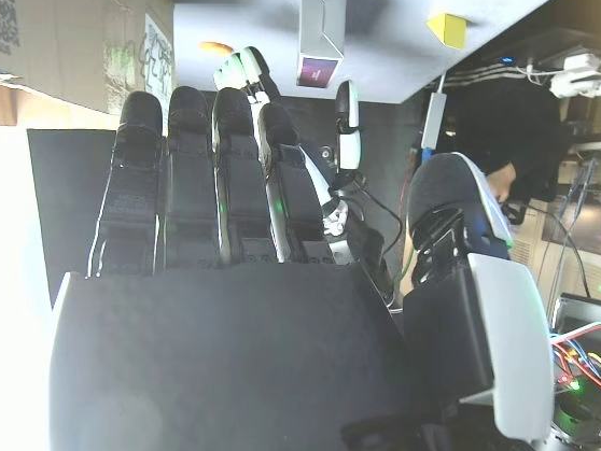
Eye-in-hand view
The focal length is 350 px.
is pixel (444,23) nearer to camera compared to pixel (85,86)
No.
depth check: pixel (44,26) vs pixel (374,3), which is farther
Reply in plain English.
Pixel (374,3), I'd say.
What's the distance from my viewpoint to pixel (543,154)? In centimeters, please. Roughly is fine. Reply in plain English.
It's roughly 142 cm from the lens.
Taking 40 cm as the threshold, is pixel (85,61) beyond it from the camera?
No.
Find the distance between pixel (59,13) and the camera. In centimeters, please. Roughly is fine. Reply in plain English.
Estimated at 19 cm.
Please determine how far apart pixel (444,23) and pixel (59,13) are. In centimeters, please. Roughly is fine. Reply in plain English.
Looks like 34 cm.
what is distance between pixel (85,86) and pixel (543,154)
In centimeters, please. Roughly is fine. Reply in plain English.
Straight line: 170 cm.
